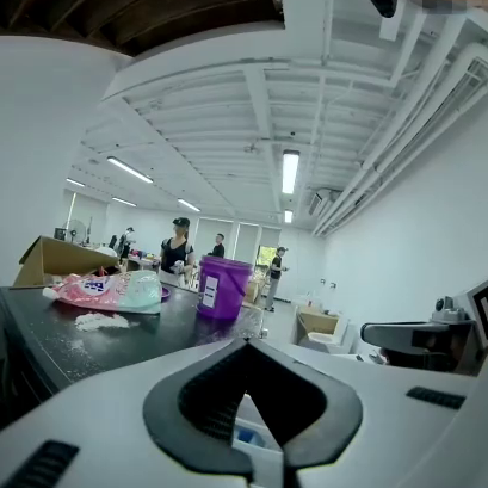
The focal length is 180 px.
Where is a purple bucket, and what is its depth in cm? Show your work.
Location: (223, 284)
Edge pixels: (200, 284), (244, 293)
Span in the image = sqrt((244 - 200)**2 + (293 - 284)**2) = 45 px
True span ~ 12.7 cm
Distance from the camera = focal length * true span / span in the image = 180 * 12.7 / 45 = 50.8 cm
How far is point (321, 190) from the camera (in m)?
3.10
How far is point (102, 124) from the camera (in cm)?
200.8
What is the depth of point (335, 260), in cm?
396.2
